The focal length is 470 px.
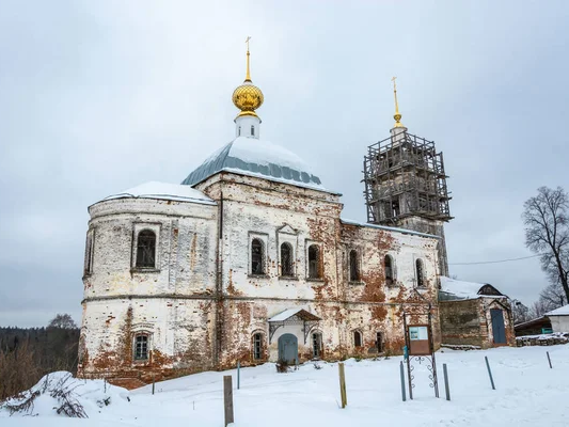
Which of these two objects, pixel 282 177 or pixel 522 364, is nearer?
pixel 522 364

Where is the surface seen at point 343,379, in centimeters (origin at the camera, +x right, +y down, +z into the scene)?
(119, 336, 949)

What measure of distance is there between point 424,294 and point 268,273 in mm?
10661

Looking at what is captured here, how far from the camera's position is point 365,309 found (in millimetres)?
22692

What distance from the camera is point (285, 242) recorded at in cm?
2035

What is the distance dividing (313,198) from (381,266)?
5.63 metres

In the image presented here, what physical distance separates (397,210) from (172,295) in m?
24.9

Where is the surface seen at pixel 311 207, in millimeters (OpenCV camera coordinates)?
(1220, -268, 21439)

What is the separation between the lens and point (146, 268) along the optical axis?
1706cm

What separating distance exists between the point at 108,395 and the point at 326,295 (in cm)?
1302

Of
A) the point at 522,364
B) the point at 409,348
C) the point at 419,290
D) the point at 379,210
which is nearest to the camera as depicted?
the point at 409,348

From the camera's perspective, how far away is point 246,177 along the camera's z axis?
19.5 meters

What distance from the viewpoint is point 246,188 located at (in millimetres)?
19466

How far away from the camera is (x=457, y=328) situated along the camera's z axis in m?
25.1

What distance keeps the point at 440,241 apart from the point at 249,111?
19.3m

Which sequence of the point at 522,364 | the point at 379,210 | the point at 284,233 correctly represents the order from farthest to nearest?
the point at 379,210, the point at 284,233, the point at 522,364

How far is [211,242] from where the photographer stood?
18.4 meters

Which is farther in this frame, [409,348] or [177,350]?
[177,350]

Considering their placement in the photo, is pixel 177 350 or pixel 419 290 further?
pixel 419 290

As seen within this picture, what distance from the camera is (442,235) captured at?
3672 centimetres

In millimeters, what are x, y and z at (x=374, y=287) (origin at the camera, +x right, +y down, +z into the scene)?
(4476, 3708, 23418)

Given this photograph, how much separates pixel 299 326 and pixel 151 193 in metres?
8.16

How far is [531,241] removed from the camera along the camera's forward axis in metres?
34.7
